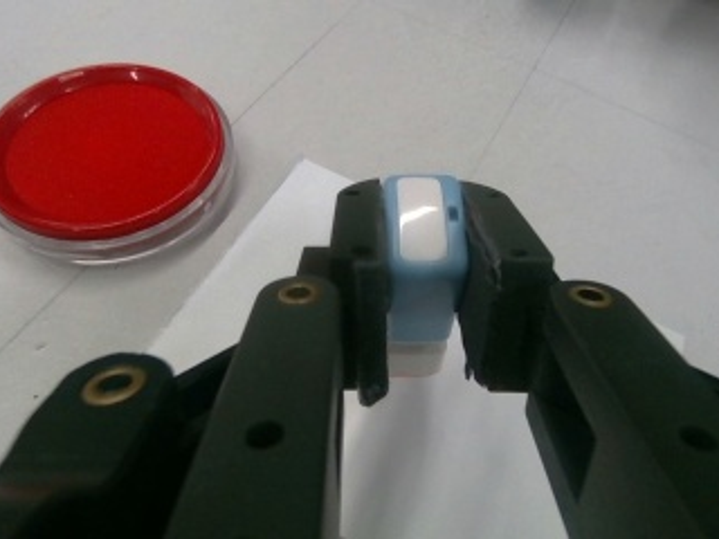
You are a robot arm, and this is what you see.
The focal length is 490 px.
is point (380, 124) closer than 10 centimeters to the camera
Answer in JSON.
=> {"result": false}
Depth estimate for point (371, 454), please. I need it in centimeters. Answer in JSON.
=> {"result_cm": 13.5}
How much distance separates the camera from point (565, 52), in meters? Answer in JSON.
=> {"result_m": 0.233}
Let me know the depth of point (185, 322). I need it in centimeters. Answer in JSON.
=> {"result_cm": 15.1}
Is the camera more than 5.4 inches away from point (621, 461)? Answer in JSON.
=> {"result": false}
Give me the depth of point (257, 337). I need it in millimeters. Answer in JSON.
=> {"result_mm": 70}
